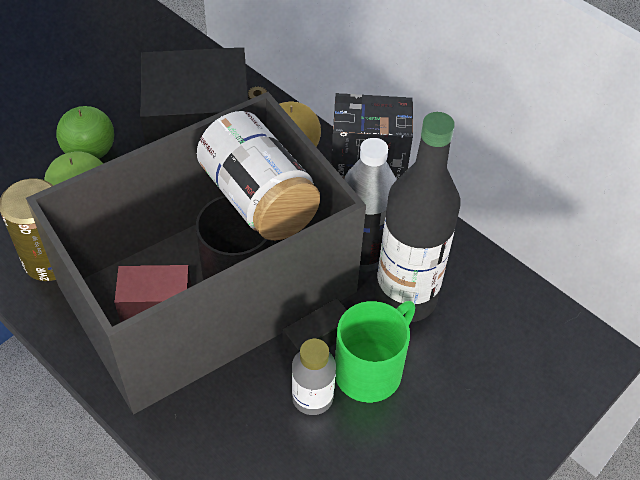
Depth of the box near (189, 87) from the viewer? Round it.
Answer: ~118 cm.
Depth of the bottle near (420, 223) from the viewer? Round it.
Answer: ~93 cm.
Depth of the jar near (258, 175) from the viewer? Round it.
Answer: ~95 cm.
Depth of the block near (148, 287) from the viewer? Round it.
Answer: ~104 cm.
